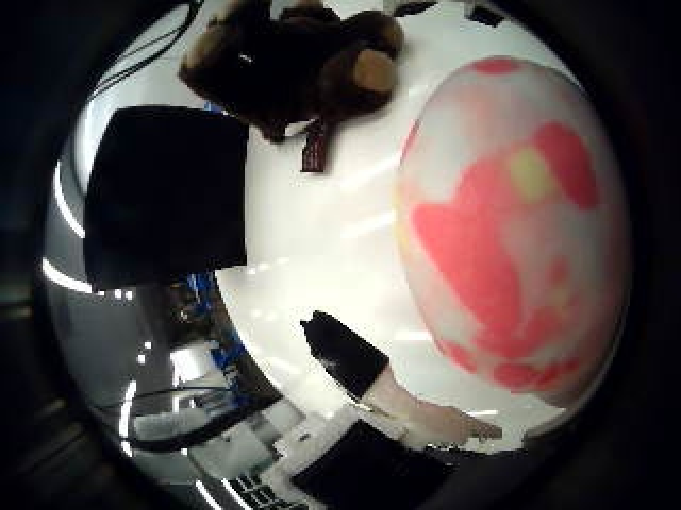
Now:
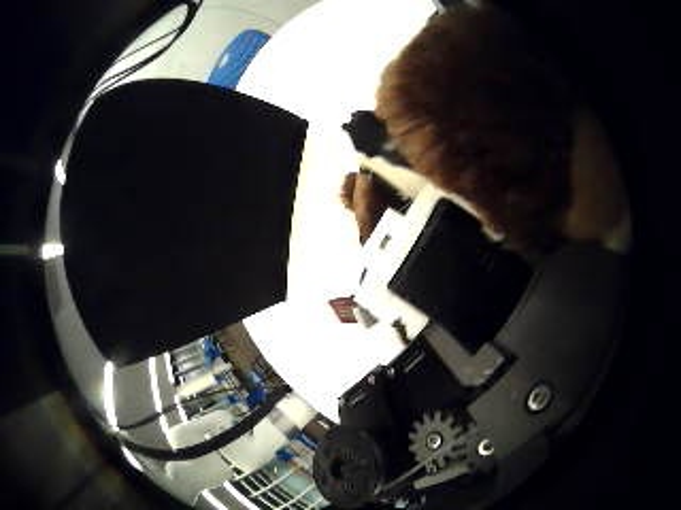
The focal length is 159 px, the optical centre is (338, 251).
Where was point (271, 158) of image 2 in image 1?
[224, 142]
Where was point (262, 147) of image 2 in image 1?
[217, 136]
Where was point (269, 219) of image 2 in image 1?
[223, 181]
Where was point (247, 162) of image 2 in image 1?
[208, 144]
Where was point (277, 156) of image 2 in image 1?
[228, 140]
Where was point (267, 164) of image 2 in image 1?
[221, 145]
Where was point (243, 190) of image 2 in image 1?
[204, 160]
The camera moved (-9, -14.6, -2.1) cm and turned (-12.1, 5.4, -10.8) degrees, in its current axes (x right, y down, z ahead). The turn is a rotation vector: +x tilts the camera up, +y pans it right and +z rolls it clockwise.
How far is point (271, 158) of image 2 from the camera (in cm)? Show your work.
Match in image 1: (224, 142)
Lens distortion: too large to triangulate
Estimated depth ≈ 15.1 cm
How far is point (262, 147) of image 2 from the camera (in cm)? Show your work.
Match in image 1: (217, 136)
Lens distortion: too large to triangulate
Estimated depth ≈ 13.8 cm
